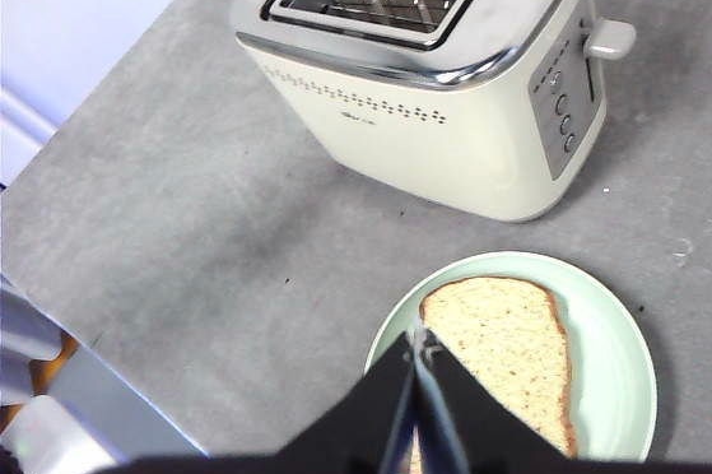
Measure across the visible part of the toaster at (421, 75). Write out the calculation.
Real span ≈ 25.3 cm
Edges: (266, 75), (603, 75)
Span in pixels = 603 - 266 = 337 px
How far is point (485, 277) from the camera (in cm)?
43.6
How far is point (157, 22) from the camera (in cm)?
84.8
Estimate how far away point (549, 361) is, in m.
0.390
